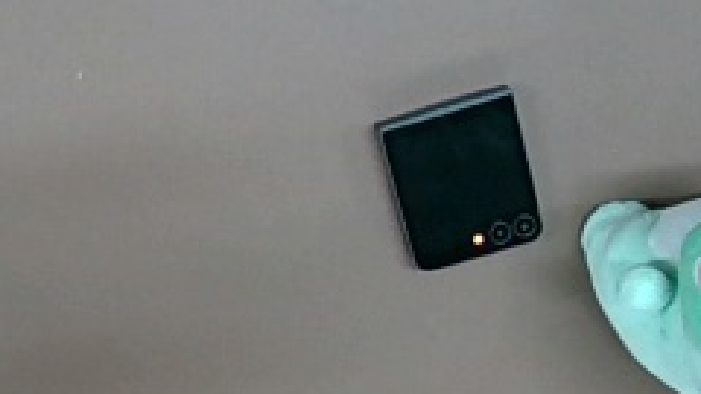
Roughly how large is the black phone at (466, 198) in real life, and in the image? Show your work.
Physical span ≈ 8.3 cm
Edges: (442, 104), (481, 256)
Apparent span = sqrt((481 - 442)^2 + (256 - 104)^2) = 157 px
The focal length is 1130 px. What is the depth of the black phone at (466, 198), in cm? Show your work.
Depth = focal length * physical span / apparent span = 1130 * 8.3 / 157 = 59.7 cm
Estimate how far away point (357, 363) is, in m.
0.620
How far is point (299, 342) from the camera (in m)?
0.617
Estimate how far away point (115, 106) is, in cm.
58.3
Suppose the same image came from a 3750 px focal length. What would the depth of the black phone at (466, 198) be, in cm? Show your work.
Depth = focal length * physical span / apparent span = 3750 * 8.3 / 157 = 198.2 cm
